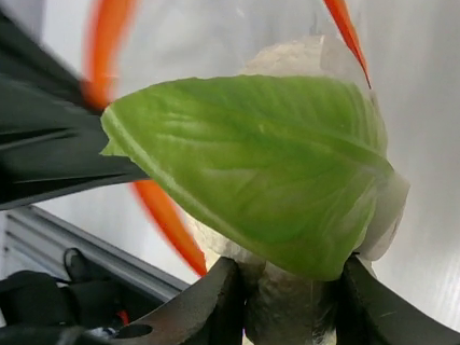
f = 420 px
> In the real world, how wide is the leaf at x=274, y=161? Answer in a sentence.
Side to side, the width of the leaf at x=274, y=161 is about 4.3 centimeters.
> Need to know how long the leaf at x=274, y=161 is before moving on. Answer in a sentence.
The span of the leaf at x=274, y=161 along its longest direction is 6.7 centimeters.
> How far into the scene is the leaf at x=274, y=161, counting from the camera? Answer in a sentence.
The range from the camera to the leaf at x=274, y=161 is 10.0 centimeters.
